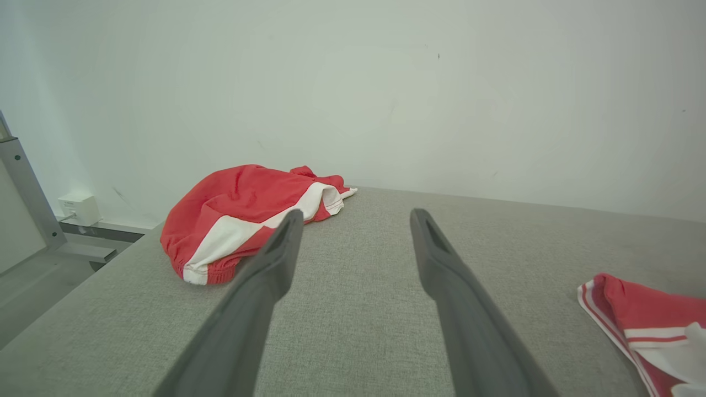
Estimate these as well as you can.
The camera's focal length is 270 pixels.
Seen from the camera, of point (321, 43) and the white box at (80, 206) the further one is the white box at (80, 206).
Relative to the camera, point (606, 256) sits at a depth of 33.0 cm.
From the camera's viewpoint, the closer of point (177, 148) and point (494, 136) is point (494, 136).
